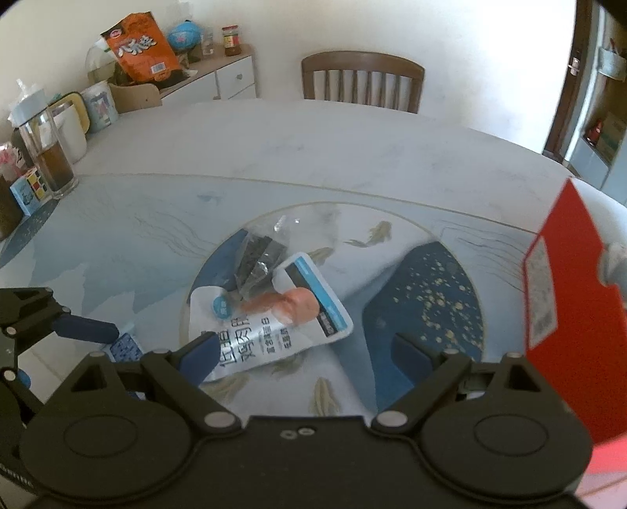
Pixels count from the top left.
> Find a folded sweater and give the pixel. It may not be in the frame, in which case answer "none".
none
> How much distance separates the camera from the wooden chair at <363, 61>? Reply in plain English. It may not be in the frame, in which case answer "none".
The z-distance from the camera to the wooden chair at <363, 61> is 0.851 m.
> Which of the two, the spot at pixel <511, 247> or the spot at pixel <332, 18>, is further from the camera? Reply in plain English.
Seen from the camera, of the spot at pixel <511, 247> and the spot at pixel <332, 18> the further one is the spot at pixel <332, 18>.
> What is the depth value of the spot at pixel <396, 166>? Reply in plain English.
The depth of the spot at pixel <396, 166> is 0.351 m.
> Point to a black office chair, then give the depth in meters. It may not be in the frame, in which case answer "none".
none
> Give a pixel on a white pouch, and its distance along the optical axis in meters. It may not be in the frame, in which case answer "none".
<274, 325>, 0.198 m
